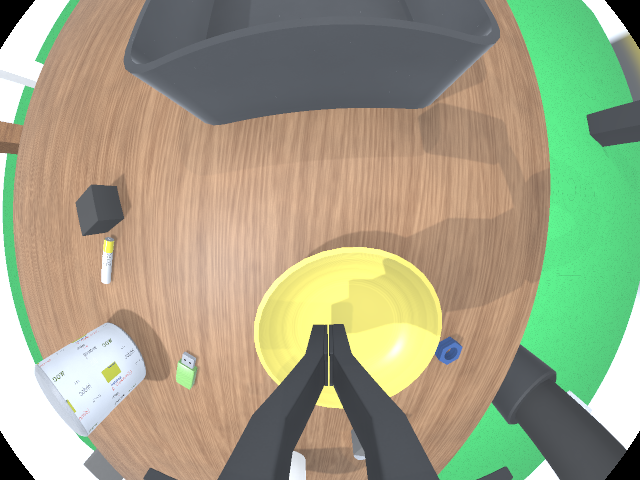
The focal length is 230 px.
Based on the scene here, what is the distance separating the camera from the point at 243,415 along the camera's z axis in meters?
0.17

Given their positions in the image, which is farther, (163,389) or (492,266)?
(163,389)

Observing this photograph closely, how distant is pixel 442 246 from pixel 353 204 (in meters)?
0.07

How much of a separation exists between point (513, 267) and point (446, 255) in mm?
76

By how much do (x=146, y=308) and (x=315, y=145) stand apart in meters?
0.20

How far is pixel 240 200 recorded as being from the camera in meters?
0.15

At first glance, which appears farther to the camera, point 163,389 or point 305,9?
point 163,389

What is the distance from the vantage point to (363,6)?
0.396ft

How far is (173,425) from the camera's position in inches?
7.15

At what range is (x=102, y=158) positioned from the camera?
143mm

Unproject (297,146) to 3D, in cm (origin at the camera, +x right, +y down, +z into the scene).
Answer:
(-1.5, -6.1, 14.2)

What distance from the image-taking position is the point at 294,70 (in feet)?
0.29

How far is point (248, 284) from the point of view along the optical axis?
154mm

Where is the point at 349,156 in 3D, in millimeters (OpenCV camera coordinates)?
(19, -54, 142)

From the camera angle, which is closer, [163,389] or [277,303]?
[277,303]

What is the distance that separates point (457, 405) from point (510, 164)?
0.775ft

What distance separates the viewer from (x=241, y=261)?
0.15 m
